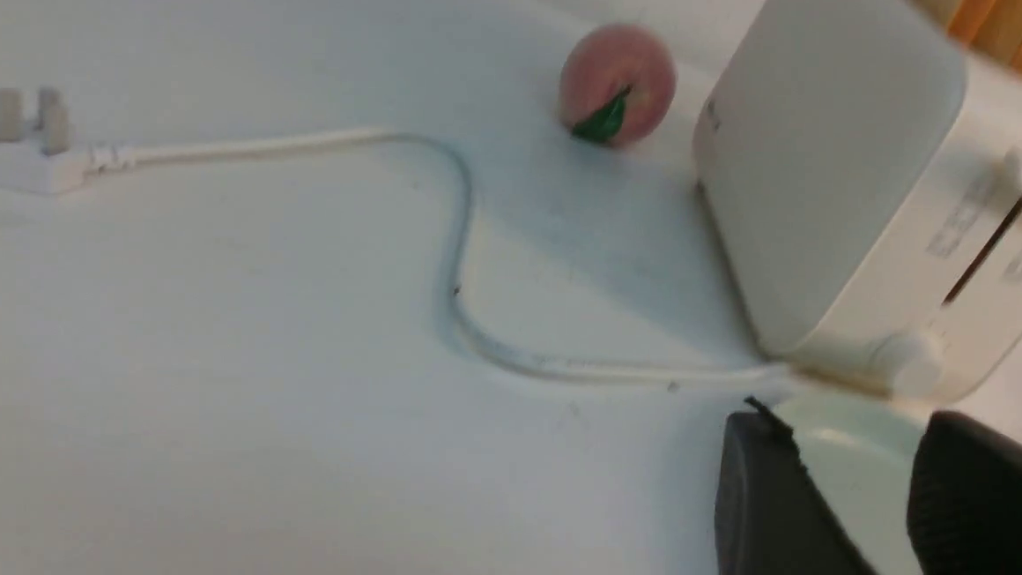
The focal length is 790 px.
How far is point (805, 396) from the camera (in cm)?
37.7
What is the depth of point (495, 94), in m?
0.529
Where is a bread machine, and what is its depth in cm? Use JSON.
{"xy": [836, 169], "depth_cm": 38.6}
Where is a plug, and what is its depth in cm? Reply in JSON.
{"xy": [21, 151], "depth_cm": 30.3}
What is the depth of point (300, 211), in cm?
35.8
